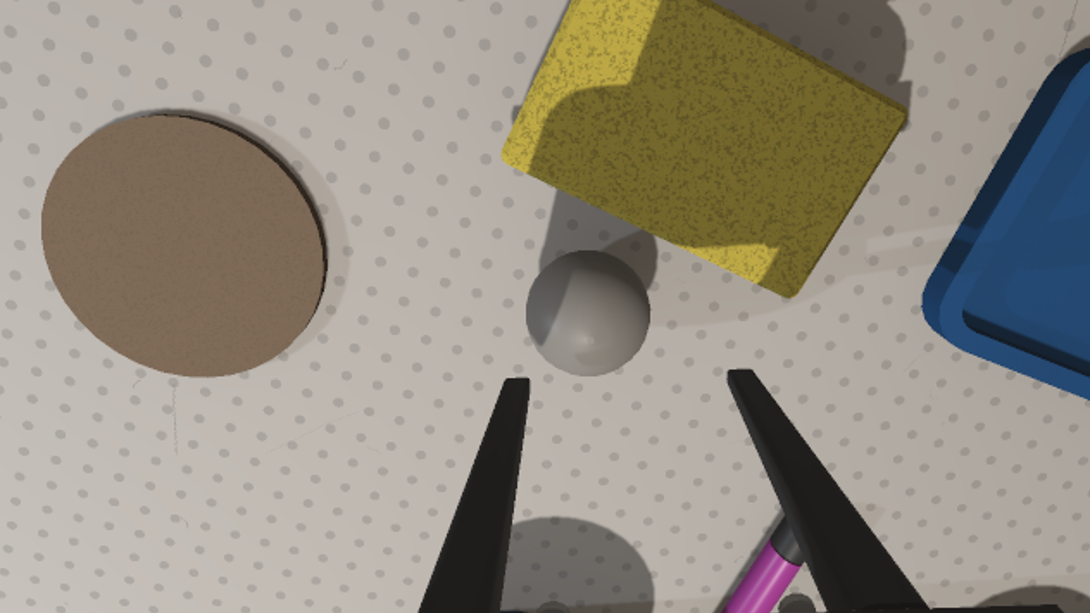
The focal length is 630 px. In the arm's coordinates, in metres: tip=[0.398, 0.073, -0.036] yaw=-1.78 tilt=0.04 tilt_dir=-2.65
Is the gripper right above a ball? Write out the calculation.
Ball: at (587, 313)
Where the gripper would land: (623, 358)
Gap right in the image ~ -0.011 m
Gap up in the image ~ 0.017 m
Image right, in the arm's axes = (cos(yaw), sin(yaw)) = (cos(-1.78), sin(-1.78)) = (-0.208, -0.978)
Image up, in the arm's axes = (-sin(yaw), cos(yaw)) = (0.978, -0.208)
Move = gap right * image right + gap up * image up = -0.011 * (-0.208, -0.978) + 0.017 * (0.978, -0.208) = (0.019, 0.007) m
Goal = tip + move = (0.398, 0.073) + (0.019, 0.007) = (0.417, 0.080) m
Length of the move = sqrt(0.019**2 + 0.007**2) = 0.02025 m
Lined up (within 0.02 m)? 0.02025 >= 0.02, so no
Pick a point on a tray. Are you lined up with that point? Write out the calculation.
Tray: at (1087, 240)
Where the gripper would land: (623, 358)
Gap right in the image ~ 0.164 m
Gap up in the image ~ 0.019 m
Image right, in the arm's axes = (cos(yaw), sin(yaw)) = (cos(-1.78), sin(-1.78)) = (-0.208, -0.978)
Image up, in the arm's axes = (-sin(yaw), cos(yaw)) = (0.978, -0.208)
Move = gap right * image right + gap up * image up = 0.164 * (-0.208, -0.978) + 0.019 * (0.978, -0.208) = (-0.016, -0.164) m
Goal = tip + move = (0.398, 0.073) + (-0.016, -0.164) = (0.382, -0.091) m
Length of the move = sqrt((-0.016)**2 + (-0.164)**2) = 0.165 m
Lined up (within 0.02 m)? 0.165 >= 0.02, so no
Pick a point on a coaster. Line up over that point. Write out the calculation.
Coaster: at (183, 246)
Where the gripper would land: (623, 358)
Gap right in the image ~ -0.143 m
Gap up in the image ~ 0.033 m
Image right, in the arm's axes = (cos(yaw), sin(yaw)) = (cos(-1.78), sin(-1.78)) = (-0.208, -0.978)
Image up, in the arm's axes = (-sin(yaw), cos(yaw)) = (0.978, -0.208)
Move = gap right * image right + gap up * image up = -0.143 * (-0.208, -0.978) + 0.033 * (0.978, -0.208) = (0.062, 0.133) m
Goal = tip + move = (0.398, 0.073) + (0.062, 0.133) = (0.460, 0.206) m
Length of the move = sqrt(0.062**2 + 0.133**2) = 0.147 m
Already lined up (within 0.02 m)? 0.147 >= 0.02, so no
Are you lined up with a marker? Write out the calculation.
Marker: at (768, 574)
Where the gripper would land: (623, 358)
Gap right in the image ~ 0.055 m
Gap up in the image ~ -0.105 m
Image right, in the arm's axes = (cos(yaw), sin(yaw)) = (cos(-1.78), sin(-1.78)) = (-0.208, -0.978)
Image up, in the arm's axes = (-sin(yaw), cos(yaw)) = (0.978, -0.208)
Move = gap right * image right + gap up * image up = 0.055 * (-0.208, -0.978) + (-0.105) * (0.978, -0.208) = (-0.114, -0.032) m
Goal = tip + move = (0.398, 0.073) + (-0.114, -0.032) = (0.284, 0.041) m
Length of the move = sqrt((-0.114)**2 + (-0.032)**2) = 0.118 m
Lined up (within 0.02 m)? 0.118 >= 0.02, so no
